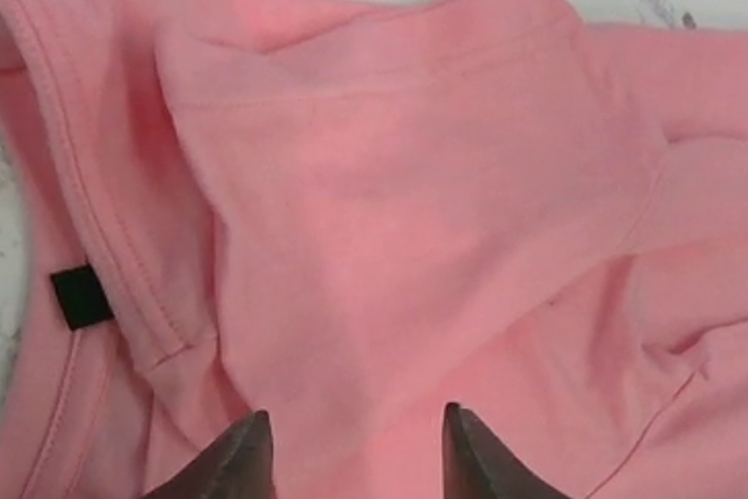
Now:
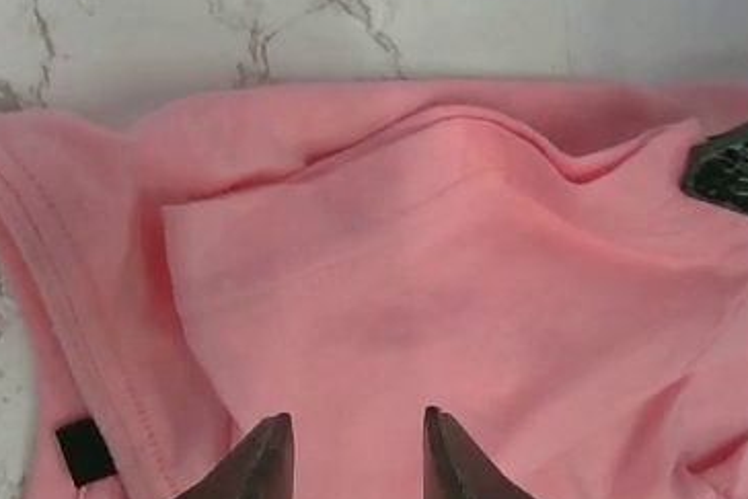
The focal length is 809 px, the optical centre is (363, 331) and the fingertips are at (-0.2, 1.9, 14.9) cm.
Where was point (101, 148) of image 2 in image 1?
out of view
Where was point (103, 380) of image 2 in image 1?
[100, 225]
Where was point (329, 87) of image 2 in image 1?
out of view
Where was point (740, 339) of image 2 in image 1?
[670, 221]
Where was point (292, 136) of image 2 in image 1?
[256, 26]
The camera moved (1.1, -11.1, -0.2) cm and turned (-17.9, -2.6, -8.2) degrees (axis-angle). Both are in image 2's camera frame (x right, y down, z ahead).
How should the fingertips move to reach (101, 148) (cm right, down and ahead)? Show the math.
In image 1: out of view, so can't triangulate
Depth ≈ 16.5 cm
Right of the camera = (x - centre x) · depth / focal length = (101 - 363) · 16.5 / 809 = -5.3 cm
Down from the camera = (y - centre y) · depth / focal length = (148 - 331) · 16.5 / 809 = -3.7 cm
Offset = (right, down, depth) - fingertips = (-5.3, -3.7, 16.5) - (-0.2, 1.9, 14.9) = (-5.1, -5.6, 1.6) cm
Between the fingers? no
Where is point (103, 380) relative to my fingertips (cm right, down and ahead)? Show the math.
In image 1: (100, 225)
Lens distortion: small
With the camera's turn undone = (100, 225) rotated by (17.9, 2.6, 8.2) degrees = (154, -87)
Disparity in y = -87 - 380 = -467 px
Pixels from centre = -87 - 331 = -418 px
Depth = (focal length · move down - pixels from centre · move ahead) / disparity = (809 · (-11.1) - (-418) · (-0.2)) / (-467) = (-8979.9 - 83.6) / (-467) = -9063.5 / (-467) = 19.4 cm
Right of the camera = (x - centre x) · depth / focal length = (103 - 363) · 19.4 / 809 = -6.2 cm
Down from the camera = (y - centre y) · depth / focal length = (380 - 331) · 19.4 / 809 = 1.2 cm
Offset = (right, down, depth) - fingertips = (-6.2, 1.2, 19.4) - (-0.2, 1.9, 14.9) = (-6.0, -0.7, 4.5) cm
Between the fingers? no
